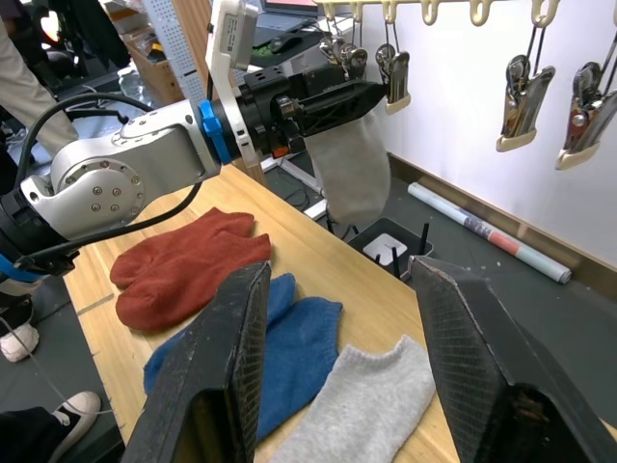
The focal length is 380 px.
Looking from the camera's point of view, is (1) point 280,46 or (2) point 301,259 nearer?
(2) point 301,259

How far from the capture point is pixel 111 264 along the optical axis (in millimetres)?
507

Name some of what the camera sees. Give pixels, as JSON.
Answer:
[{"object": "grey sock", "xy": [353, 164]}]

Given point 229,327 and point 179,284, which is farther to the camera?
point 179,284

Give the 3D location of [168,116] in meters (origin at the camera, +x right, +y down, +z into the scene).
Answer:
(-0.099, -0.079, 0.267)

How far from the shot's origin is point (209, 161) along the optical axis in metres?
0.281

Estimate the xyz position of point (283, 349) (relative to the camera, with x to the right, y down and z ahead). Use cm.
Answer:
(-2.3, 11.8, 36.2)

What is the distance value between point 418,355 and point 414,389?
3.0 centimetres

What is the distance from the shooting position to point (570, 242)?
1027 mm

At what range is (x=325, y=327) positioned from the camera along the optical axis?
1.211 feet

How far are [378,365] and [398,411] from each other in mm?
42

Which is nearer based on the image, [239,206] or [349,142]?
[349,142]

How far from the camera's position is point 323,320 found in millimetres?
375

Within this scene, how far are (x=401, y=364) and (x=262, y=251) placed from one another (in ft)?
0.696

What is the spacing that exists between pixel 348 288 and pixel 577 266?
3.117ft

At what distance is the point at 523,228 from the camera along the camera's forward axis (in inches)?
43.87

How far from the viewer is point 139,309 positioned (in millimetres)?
402

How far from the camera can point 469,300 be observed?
7.1cm
